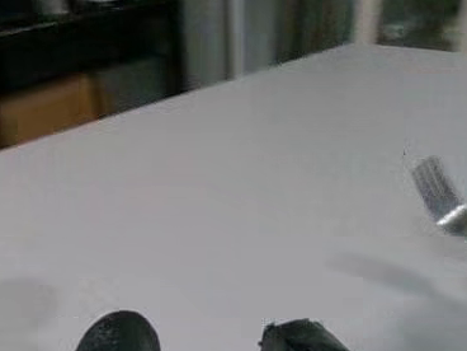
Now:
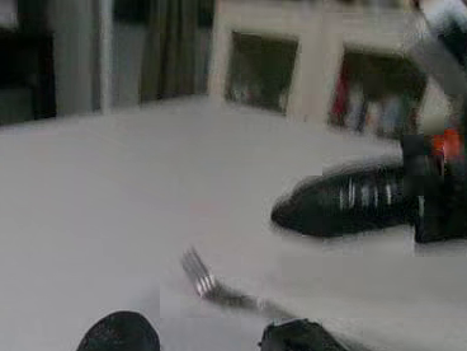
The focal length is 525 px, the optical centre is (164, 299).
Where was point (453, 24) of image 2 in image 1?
out of view
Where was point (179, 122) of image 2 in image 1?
[322, 78]
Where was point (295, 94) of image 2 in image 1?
out of view
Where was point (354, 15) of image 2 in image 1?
out of view
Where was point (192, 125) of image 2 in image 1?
[337, 80]
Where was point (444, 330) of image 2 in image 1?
out of view
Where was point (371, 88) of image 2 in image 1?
out of view
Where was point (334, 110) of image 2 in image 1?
out of view
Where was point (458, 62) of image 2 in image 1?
out of view
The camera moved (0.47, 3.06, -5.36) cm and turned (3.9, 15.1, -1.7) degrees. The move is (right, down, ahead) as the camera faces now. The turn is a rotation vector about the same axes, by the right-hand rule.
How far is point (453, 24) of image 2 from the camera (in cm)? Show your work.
Same point in image 1: out of view, so can't triangulate
Estimated depth ≈ 20.0 cm
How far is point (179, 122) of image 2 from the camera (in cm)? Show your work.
Same point in image 1: (322, 78)
Lens distortion: small
Corrected for the turn = (322, 78) rotated by (-3.9, -15.1, 1.7) degrees = (183, 130)
Disparity in y = 130 - 122 = 8 px, too small to triangulate
Estimated depth ≈ 91.2 cm
